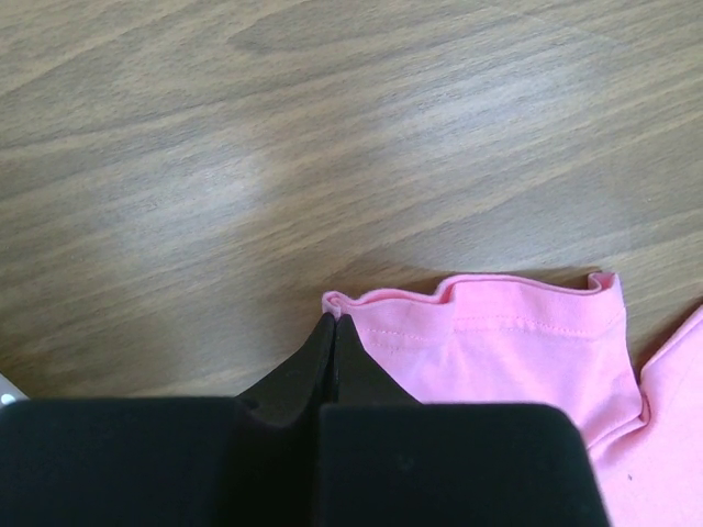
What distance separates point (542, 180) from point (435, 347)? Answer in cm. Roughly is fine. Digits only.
8

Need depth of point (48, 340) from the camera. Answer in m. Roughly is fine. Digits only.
0.17

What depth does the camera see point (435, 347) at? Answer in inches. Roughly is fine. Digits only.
7

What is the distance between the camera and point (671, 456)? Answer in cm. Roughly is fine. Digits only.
22

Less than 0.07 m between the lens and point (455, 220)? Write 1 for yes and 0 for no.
0

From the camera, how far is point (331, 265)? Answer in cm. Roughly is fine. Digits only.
18

